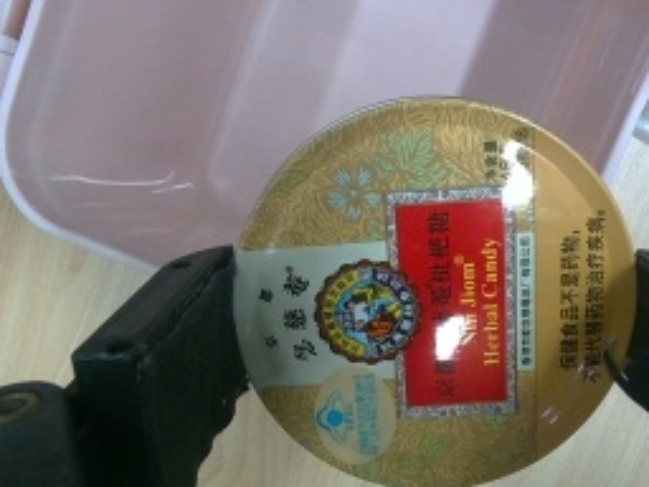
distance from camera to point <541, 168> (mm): 83
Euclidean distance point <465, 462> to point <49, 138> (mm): 144
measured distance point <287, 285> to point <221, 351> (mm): 15
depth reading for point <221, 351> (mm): 89
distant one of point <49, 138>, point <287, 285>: point <49, 138>
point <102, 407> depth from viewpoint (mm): 69
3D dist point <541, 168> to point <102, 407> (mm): 70
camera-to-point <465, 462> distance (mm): 93
